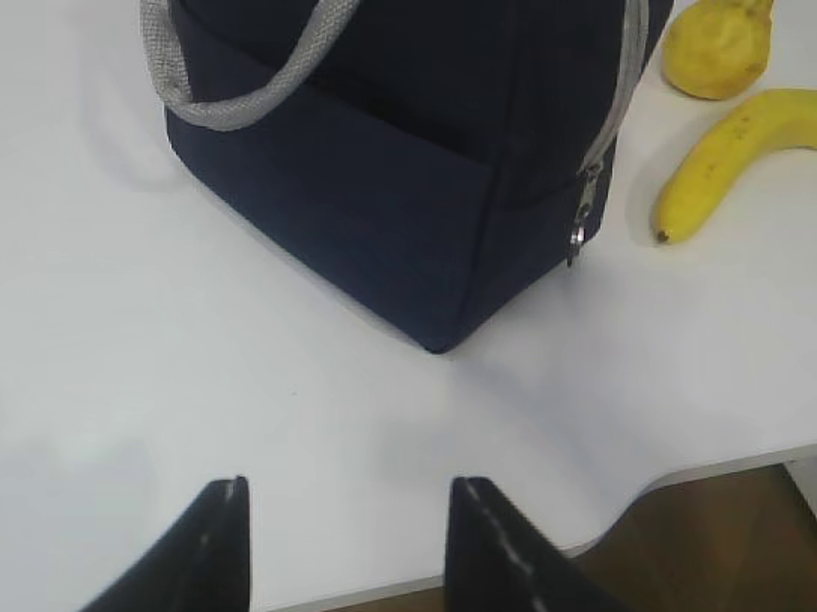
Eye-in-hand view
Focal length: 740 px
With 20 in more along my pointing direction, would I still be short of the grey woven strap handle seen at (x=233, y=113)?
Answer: No
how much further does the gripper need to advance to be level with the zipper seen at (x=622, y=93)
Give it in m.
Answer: Around 0.233 m
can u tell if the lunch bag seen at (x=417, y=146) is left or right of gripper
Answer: Right
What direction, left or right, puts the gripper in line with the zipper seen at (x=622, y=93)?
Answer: Right
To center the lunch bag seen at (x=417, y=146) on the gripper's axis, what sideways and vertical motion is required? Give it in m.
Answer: 0.030 m to the right, 0.039 m up
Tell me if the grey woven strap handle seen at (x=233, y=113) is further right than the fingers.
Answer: No
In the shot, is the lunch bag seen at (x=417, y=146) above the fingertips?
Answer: Yes
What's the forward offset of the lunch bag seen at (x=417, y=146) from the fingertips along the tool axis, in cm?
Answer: Around 21.6 cm
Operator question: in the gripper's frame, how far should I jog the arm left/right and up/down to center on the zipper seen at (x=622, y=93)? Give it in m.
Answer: 0.117 m to the right, 0.058 m up
